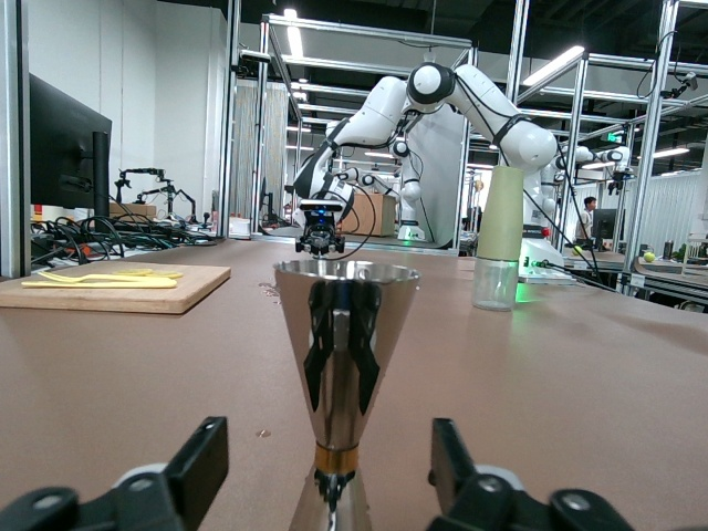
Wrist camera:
What depth does the camera see the spot at (212, 459) at? Use a full sentence.

From the lens, the spot at (212, 459) is about 13.8 centimeters away.

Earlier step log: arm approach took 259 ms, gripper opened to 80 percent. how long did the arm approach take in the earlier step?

The arm approach took 259 ms.

Quick one: the spot at (417, 319) or the steel jigger at pixel (344, 377), which is farther out from the camera? Use a full sentence.

When the steel jigger at pixel (344, 377) and the spot at (417, 319) are compared by camera distance, the farther is the spot at (417, 319).

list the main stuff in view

Metal jigger, gripper fingers, white robot arms, wooden board, yellow utensils, green-and-clear container, monitor, cables

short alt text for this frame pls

Wrist view of a metal jigger between open gripper fingers

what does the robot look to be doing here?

Probably grasping the metal jigger

